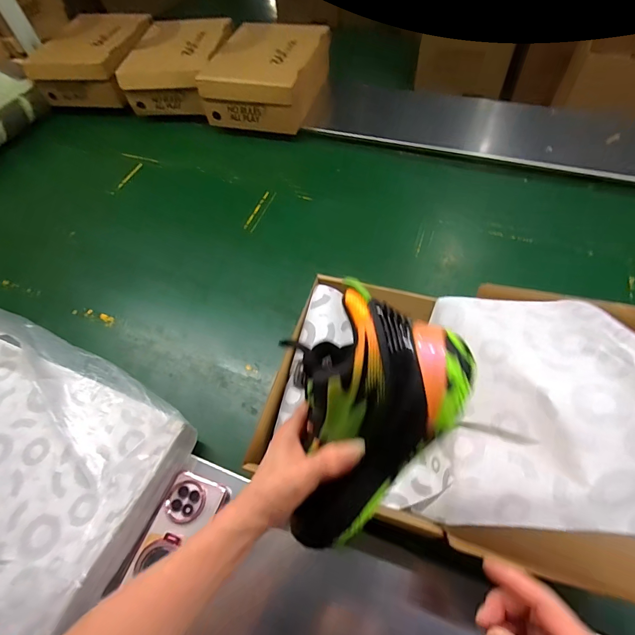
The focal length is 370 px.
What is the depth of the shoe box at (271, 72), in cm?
99.0
